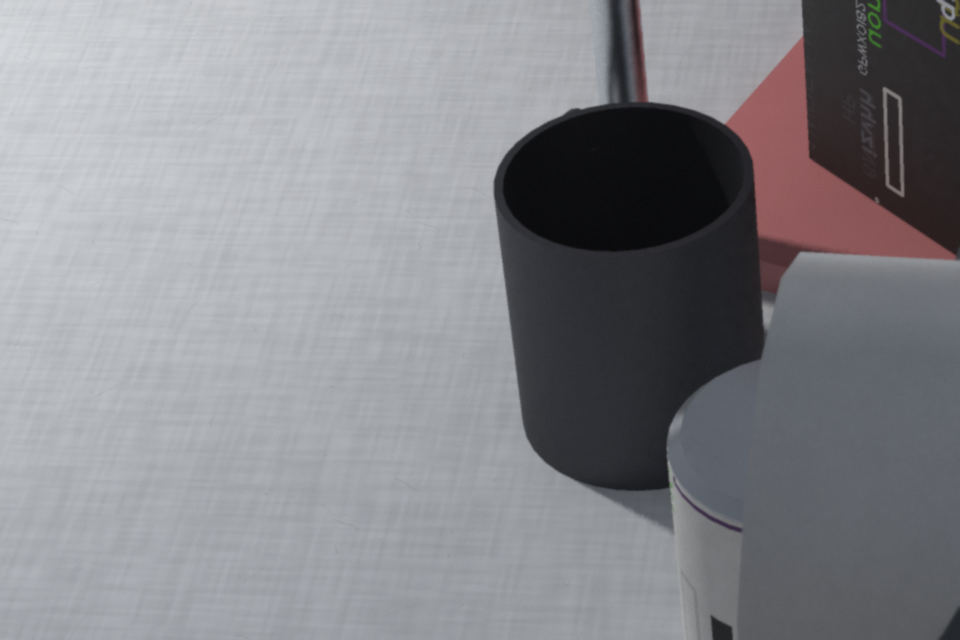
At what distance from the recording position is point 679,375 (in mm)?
1015

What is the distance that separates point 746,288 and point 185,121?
309mm

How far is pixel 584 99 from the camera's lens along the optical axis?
122.3 centimetres

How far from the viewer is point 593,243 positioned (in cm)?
107.8

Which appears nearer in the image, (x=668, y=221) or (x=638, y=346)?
(x=638, y=346)

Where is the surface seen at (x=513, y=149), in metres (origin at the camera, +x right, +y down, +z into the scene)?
(0.011, -0.056, 1.033)

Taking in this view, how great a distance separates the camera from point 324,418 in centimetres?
109.0

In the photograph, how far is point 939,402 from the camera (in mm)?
496

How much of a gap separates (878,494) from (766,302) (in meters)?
0.625

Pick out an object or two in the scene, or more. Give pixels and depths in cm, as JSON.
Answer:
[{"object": "mug", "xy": [625, 308], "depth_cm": 99.5}]

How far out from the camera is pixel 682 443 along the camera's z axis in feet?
2.930

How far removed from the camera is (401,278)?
1.147 meters

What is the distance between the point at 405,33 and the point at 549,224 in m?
0.233

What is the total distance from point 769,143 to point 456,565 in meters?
0.232

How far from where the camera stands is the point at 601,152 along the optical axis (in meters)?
1.056

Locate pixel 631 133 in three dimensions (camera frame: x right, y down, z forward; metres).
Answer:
(0.051, -0.062, 1.052)

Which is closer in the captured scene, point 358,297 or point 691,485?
point 691,485

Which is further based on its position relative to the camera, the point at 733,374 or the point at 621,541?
the point at 621,541
